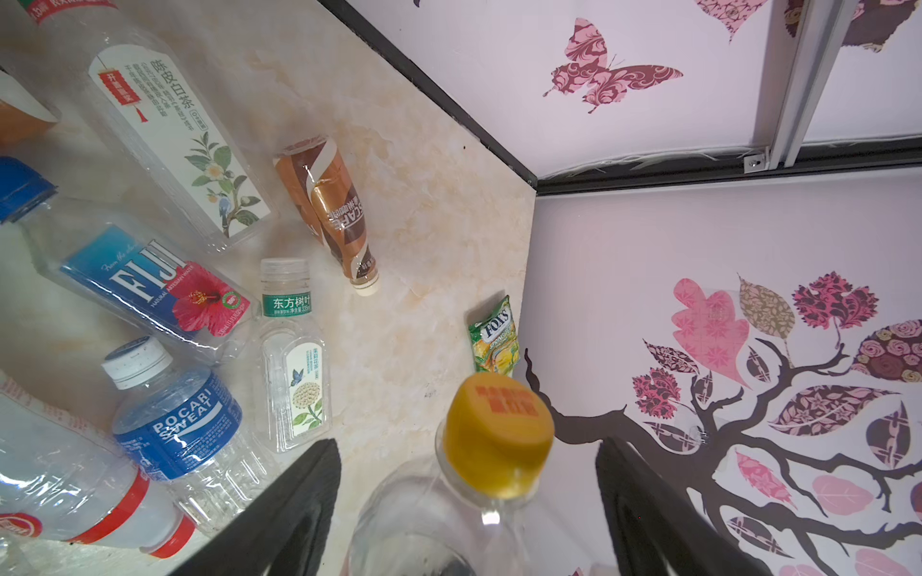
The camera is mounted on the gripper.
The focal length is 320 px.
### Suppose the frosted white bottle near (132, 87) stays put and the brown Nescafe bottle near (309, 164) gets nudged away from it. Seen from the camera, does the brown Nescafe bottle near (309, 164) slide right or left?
right

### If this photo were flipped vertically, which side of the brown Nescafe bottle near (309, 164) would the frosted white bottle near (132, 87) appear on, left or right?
left

